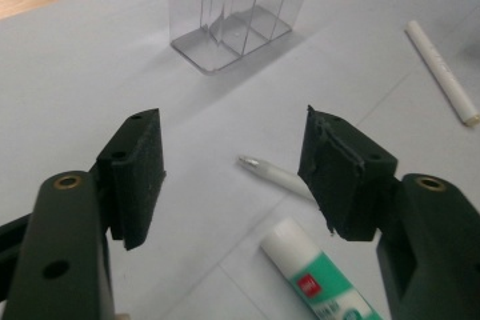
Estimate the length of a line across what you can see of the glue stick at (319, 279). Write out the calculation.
Physical size ≈ 2.5 cm
Endpoints: (300, 296), (335, 266)
Size in the image = √((335 - 300)² + (296 - 266)²) = 46 px
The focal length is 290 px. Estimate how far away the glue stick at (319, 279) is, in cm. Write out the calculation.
Distance from the camera = focal length × physical size / size in the image = 290 × 2.5 / 46 = 15.8 cm
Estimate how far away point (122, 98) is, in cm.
23.0
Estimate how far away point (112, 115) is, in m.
0.220
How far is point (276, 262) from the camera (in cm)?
16.2
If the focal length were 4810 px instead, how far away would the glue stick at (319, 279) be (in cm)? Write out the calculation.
Distance from the camera = focal length × physical size / size in the image = 4810 × 2.5 / 46 = 261.4 cm
